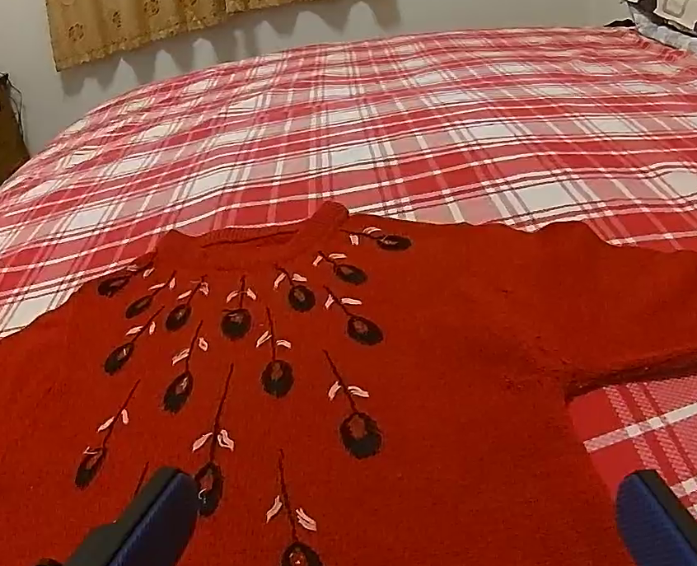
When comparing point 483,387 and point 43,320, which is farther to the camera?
point 43,320

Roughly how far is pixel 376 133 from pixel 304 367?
379 mm

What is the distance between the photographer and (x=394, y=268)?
1.158 ft

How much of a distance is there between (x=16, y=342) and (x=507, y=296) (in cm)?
39.1

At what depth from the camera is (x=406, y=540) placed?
0.619 feet

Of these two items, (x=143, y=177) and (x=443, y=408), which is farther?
(x=143, y=177)

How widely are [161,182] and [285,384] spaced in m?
0.40

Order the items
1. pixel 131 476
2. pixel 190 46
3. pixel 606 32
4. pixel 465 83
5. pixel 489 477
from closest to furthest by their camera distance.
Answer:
pixel 489 477, pixel 131 476, pixel 465 83, pixel 606 32, pixel 190 46

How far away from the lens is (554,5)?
6.117 feet

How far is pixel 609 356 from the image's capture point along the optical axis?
0.24 metres

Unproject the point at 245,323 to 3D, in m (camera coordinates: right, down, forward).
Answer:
(-0.068, 0.026, 0.325)

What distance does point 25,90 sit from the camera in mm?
1928

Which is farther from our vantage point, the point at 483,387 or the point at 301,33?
the point at 301,33

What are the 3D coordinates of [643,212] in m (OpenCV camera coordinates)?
(0.244, -0.064, 0.371)

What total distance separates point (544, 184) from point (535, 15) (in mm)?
1943

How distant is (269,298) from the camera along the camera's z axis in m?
0.34

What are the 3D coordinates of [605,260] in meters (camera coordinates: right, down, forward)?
(0.177, -0.018, 0.319)

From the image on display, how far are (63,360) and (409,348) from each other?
25.2cm

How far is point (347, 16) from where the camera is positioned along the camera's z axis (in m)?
1.92

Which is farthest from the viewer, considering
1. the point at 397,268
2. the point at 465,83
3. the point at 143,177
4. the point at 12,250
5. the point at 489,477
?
the point at 465,83

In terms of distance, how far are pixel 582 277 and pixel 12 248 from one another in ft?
1.97

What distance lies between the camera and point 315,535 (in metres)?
0.20

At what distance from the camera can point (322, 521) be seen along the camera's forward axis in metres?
0.20
